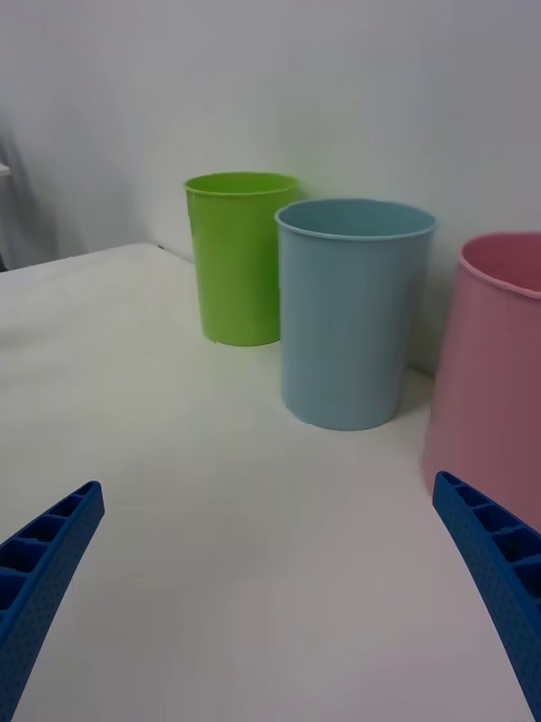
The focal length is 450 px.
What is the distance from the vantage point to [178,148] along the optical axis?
86.3cm

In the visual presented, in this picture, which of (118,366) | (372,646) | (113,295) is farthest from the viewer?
(113,295)

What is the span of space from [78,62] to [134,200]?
1.137ft

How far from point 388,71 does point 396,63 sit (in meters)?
0.013

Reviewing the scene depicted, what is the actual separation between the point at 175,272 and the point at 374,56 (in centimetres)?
56.8

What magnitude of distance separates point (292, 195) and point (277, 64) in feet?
0.627

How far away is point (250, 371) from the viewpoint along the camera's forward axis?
0.613m

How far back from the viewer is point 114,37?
893 millimetres

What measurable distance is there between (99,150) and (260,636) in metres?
1.202

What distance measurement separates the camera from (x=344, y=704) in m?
0.280

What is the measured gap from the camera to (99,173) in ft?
3.936

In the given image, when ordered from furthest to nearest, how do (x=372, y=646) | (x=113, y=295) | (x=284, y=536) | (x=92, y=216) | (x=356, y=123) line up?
(x=92, y=216)
(x=113, y=295)
(x=356, y=123)
(x=284, y=536)
(x=372, y=646)

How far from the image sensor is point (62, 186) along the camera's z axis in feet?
4.808

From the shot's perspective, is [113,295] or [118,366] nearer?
[118,366]

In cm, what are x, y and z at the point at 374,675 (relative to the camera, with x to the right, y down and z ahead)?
(7.3, 20.9, 29.4)

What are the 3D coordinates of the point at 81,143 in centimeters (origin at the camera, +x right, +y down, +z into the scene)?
(-51.2, -61.3, 121.9)

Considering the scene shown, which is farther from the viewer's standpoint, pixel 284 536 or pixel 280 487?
pixel 280 487

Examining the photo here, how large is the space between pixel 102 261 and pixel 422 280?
31.29 inches

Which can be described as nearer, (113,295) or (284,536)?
(284,536)

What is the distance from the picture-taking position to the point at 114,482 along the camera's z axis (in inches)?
17.42

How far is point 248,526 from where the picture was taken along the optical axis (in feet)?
1.304

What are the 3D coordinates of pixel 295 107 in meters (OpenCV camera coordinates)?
(0.041, -0.356, 0.609)

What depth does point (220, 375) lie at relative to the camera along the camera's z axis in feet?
1.986
